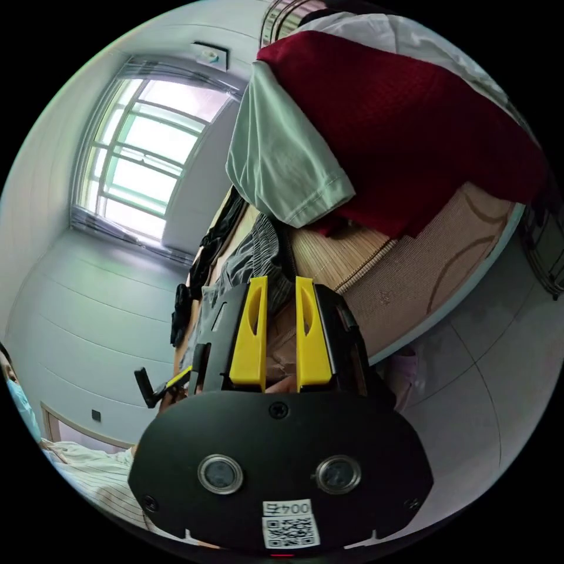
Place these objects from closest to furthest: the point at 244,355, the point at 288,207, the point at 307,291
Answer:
the point at 244,355 → the point at 307,291 → the point at 288,207

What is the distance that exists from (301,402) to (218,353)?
0.138 feet

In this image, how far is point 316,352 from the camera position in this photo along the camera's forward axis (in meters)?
0.069

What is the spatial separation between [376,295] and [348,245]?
68 millimetres

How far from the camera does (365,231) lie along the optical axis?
0.164 meters

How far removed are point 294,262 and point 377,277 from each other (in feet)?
0.419

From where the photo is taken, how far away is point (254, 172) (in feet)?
0.772

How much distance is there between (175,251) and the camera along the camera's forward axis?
2.487 m

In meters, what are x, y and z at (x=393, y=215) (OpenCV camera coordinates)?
(0.104, -0.066, 0.125)

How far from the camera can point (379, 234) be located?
0.485 feet

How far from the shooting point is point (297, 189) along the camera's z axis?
18.3 centimetres

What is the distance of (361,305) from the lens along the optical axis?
0.184 metres

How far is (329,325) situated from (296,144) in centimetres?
18.2

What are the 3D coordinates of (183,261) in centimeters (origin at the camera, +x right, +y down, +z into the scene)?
(-177.0, -44.2, 255.2)

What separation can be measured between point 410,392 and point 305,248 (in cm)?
65.7

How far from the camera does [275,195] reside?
0.217m

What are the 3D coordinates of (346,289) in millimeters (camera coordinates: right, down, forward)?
(68, 4, 167)

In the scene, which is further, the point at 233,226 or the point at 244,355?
the point at 233,226

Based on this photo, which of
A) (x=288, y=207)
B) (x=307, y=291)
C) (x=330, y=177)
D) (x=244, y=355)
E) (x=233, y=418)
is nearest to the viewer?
(x=233, y=418)

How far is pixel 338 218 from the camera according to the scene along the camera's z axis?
189 mm

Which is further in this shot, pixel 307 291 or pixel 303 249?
pixel 303 249

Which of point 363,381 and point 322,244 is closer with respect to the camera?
point 363,381

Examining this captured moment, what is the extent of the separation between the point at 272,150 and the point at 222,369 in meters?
0.228
